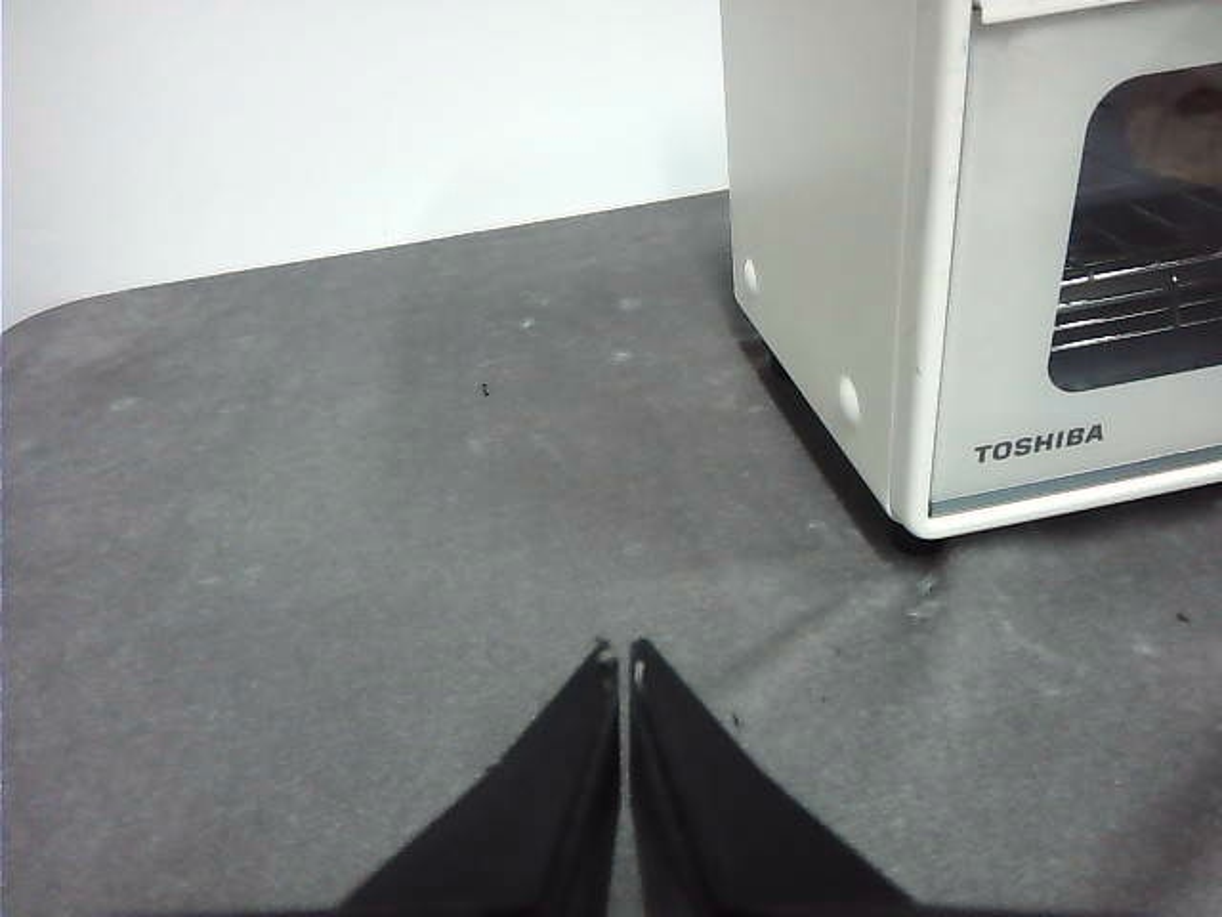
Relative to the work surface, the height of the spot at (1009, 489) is 1.5 inches.
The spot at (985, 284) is 4.4 inches above the work surface.
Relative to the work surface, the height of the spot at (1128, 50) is 6.5 inches.
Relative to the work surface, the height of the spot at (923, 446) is 2.4 inches.
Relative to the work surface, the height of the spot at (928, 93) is 6.4 inches.
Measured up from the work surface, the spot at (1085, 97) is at 6.1 inches.
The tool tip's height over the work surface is 4.5 inches.
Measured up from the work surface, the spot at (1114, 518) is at 0.0 inches.
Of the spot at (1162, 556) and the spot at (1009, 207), the spot at (1009, 207) is higher.
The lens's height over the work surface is 8.2 inches.
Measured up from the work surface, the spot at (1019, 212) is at 5.1 inches.
